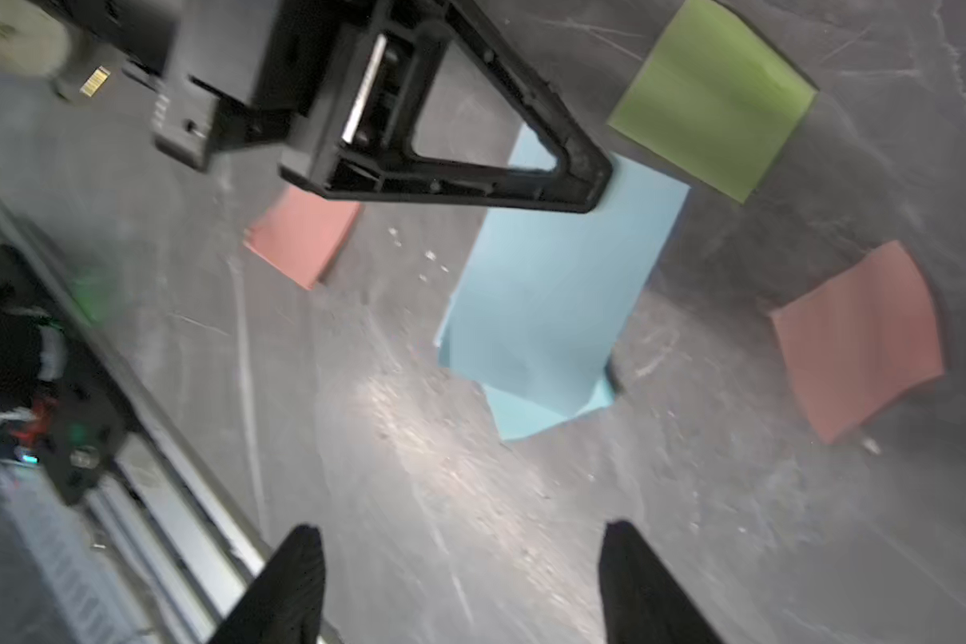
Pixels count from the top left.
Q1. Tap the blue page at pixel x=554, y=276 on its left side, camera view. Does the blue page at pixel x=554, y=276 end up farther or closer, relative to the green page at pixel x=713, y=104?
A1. Closer

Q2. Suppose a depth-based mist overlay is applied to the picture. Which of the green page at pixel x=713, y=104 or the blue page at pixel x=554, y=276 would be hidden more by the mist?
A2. The green page

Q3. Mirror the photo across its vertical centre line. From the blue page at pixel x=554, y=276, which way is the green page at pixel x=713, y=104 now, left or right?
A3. Left

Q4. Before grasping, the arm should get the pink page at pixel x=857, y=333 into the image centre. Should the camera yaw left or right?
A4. Right

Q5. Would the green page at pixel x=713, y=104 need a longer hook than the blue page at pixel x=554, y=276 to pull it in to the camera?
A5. Yes

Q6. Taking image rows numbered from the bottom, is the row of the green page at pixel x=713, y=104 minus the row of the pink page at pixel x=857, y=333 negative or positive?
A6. Positive

